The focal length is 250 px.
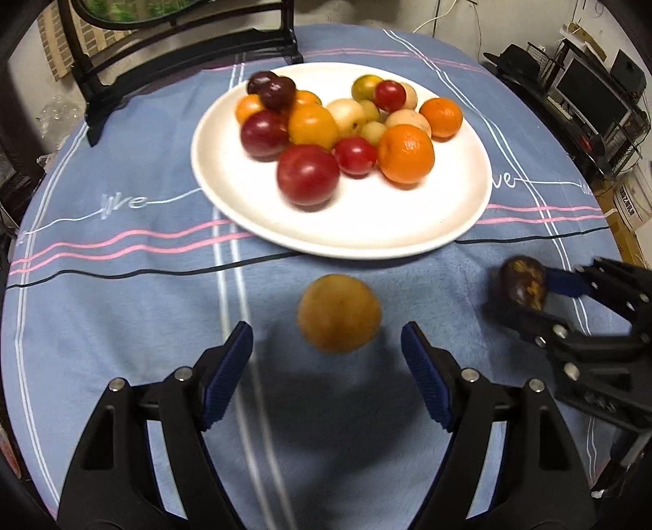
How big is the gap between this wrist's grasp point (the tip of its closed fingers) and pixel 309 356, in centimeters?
2.6

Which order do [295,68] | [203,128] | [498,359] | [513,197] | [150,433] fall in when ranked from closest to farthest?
[150,433], [498,359], [203,128], [513,197], [295,68]

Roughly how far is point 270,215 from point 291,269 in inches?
1.54

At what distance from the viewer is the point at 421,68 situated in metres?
0.28

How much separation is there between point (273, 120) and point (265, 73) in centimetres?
7.1

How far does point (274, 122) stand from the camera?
16.3 cm

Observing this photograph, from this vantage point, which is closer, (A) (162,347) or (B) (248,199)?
(A) (162,347)

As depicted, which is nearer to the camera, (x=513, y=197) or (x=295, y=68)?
(x=513, y=197)

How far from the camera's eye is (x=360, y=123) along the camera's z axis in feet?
0.62

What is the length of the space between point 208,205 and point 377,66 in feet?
1.01

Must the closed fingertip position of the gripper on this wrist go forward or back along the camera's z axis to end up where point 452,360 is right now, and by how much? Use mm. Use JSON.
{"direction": "back", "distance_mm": 49}

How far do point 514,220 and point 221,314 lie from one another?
0.25 metres

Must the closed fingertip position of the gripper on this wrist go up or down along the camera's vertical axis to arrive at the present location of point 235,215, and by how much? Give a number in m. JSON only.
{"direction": "up", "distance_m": 0.059}

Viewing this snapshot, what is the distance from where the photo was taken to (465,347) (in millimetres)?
142

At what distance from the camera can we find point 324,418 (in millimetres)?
123

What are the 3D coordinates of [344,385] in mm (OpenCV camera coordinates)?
(11, 74, 132)

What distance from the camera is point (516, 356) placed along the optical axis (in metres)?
0.14

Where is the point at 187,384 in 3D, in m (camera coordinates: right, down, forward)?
(-0.046, 0.042, 0.067)

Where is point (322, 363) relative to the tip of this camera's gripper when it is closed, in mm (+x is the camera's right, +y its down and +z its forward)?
(-1, 27, 7)

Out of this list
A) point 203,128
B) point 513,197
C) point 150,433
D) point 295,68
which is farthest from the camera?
point 295,68

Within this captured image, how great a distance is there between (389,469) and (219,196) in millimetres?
199

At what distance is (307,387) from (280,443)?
40 mm

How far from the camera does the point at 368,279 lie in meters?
0.16

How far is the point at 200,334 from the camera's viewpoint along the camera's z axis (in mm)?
138

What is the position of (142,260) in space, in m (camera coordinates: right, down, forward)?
(-0.138, 0.002, 0.151)

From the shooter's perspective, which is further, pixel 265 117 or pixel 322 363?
pixel 265 117

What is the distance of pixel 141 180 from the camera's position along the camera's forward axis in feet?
0.60
